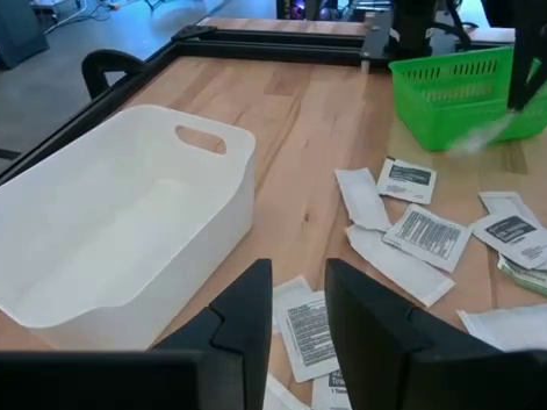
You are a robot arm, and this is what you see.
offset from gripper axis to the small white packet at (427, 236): right: 125 mm; down: 71 mm
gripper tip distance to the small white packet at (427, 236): 241 mm
